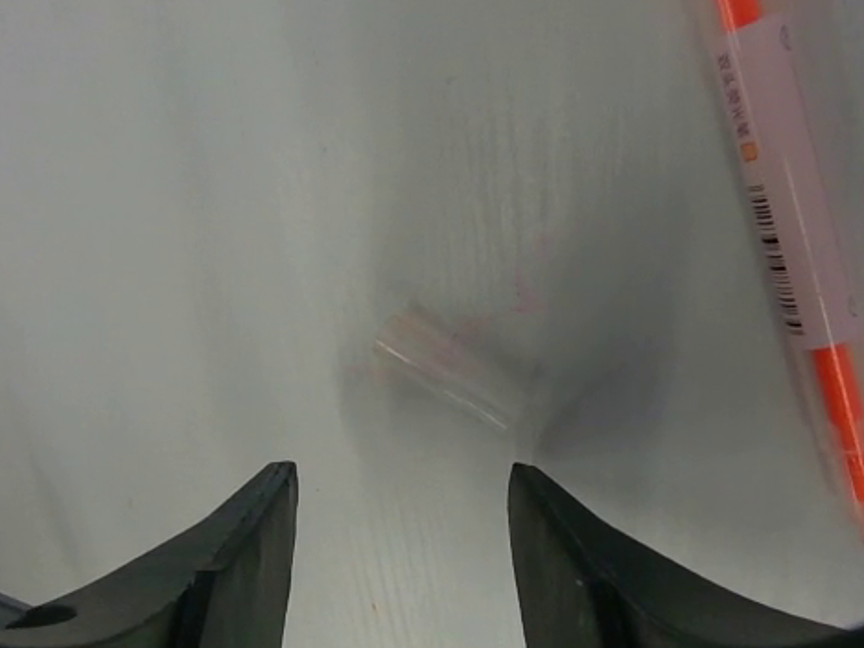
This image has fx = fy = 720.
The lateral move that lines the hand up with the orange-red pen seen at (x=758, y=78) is 2 in right.
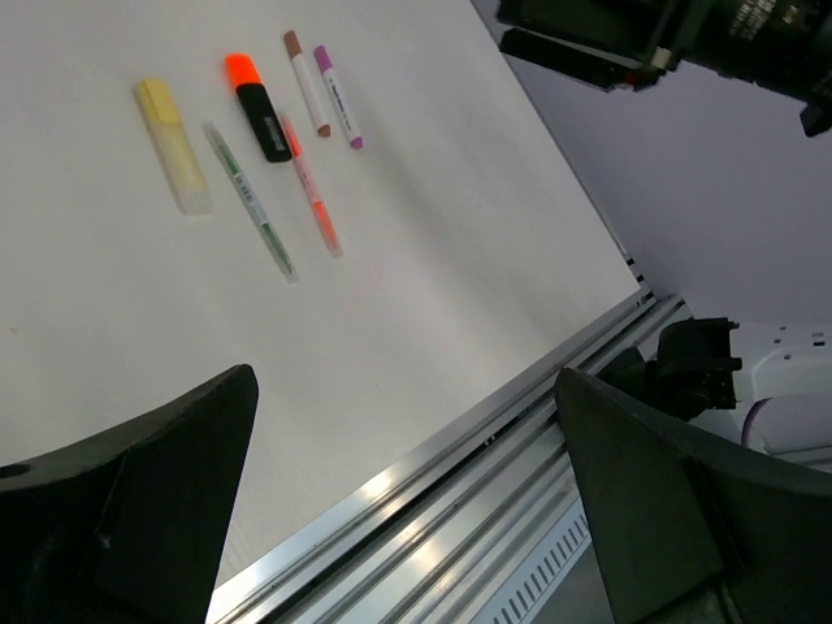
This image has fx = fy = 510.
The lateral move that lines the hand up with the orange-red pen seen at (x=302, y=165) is 4 in left.
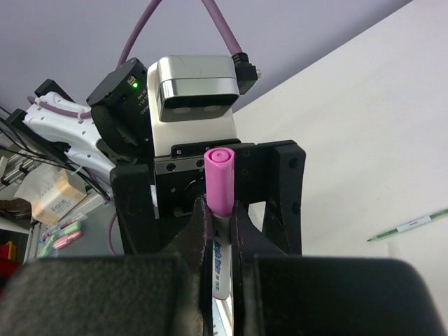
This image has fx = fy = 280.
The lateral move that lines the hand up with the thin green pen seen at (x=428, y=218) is 12 in right.
